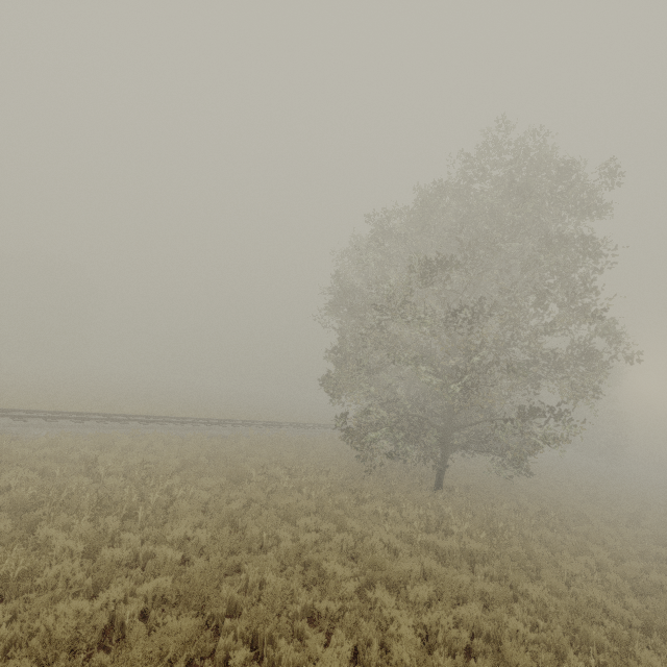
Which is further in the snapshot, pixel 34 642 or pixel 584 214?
pixel 584 214

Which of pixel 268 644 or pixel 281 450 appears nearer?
pixel 268 644

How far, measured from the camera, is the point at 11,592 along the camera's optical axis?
5555 mm

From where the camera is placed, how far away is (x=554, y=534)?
13281mm

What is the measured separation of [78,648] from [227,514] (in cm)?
494

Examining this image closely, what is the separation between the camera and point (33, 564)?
6000 mm

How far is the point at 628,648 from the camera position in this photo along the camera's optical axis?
266 inches

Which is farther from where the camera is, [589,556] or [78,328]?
[78,328]

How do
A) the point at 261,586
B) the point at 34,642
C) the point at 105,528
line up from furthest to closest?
the point at 105,528
the point at 261,586
the point at 34,642

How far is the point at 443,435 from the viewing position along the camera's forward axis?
57.6ft

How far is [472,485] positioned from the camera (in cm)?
1931

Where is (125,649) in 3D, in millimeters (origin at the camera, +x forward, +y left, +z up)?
(4730, 2949, -4487)

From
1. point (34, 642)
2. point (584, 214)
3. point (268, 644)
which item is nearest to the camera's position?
point (34, 642)

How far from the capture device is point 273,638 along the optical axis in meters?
5.67

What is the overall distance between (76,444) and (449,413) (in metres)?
17.3

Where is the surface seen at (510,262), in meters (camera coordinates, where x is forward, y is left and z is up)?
(18.20, -9.64, 3.90)

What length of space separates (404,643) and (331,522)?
490cm

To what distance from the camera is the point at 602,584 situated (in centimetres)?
1019

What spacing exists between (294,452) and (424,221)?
14.8m

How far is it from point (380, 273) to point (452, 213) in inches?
241

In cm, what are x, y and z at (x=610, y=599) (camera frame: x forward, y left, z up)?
(834, -692, -666)

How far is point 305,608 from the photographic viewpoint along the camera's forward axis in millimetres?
6656
